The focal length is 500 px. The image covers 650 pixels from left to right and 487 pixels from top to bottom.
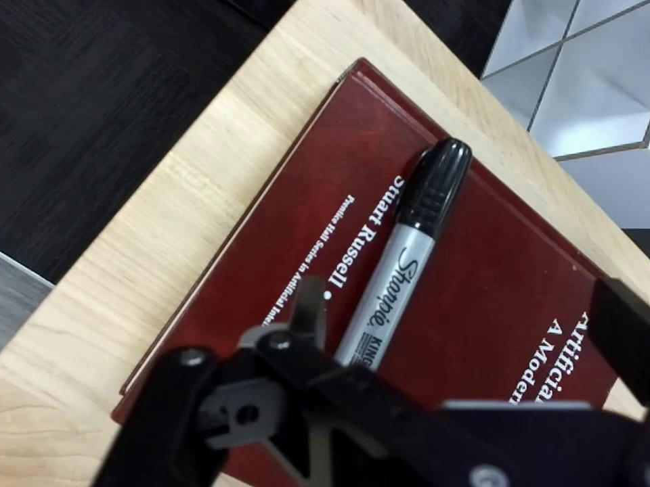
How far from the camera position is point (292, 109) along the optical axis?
0.268 metres

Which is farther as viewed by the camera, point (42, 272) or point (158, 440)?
point (42, 272)

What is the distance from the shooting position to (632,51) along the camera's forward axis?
2.703ft

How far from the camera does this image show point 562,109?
939 mm

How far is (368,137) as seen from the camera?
0.239 meters

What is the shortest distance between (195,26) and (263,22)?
142mm

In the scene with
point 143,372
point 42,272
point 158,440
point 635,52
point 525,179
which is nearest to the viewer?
point 158,440

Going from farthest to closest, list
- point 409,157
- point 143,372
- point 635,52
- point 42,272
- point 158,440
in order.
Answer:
point 42,272 → point 635,52 → point 409,157 → point 143,372 → point 158,440

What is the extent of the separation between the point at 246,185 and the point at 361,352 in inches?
4.12

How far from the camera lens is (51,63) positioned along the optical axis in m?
0.994

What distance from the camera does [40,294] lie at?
3.343 feet

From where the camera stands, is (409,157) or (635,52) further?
(635,52)

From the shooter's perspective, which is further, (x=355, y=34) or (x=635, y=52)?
(x=635, y=52)

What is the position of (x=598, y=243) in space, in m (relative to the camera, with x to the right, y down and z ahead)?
(0.191, 0.000, 0.333)

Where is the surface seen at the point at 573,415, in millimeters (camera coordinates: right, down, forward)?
(47, 33, 91)

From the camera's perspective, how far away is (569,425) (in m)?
0.089

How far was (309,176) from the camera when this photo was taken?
0.232 metres

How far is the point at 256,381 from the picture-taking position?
112 millimetres

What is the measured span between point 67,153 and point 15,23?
248mm

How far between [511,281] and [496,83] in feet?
3.577

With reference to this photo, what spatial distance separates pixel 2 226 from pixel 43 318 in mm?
890

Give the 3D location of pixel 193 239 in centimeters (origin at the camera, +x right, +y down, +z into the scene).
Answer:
(-6.6, -0.2, 25.6)

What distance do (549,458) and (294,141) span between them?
0.201 metres
